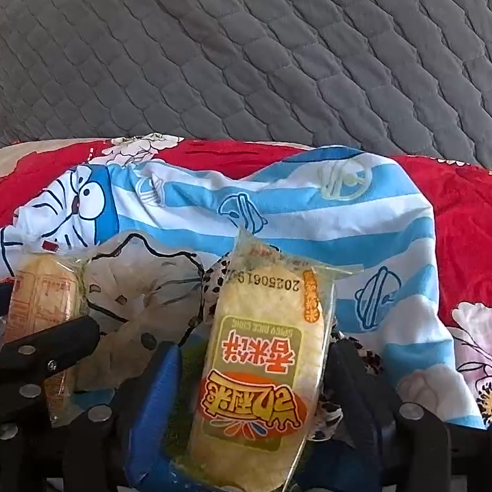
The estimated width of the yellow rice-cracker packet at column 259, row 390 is 39 millimeters.
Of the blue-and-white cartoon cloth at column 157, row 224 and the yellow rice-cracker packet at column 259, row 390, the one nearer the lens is the yellow rice-cracker packet.
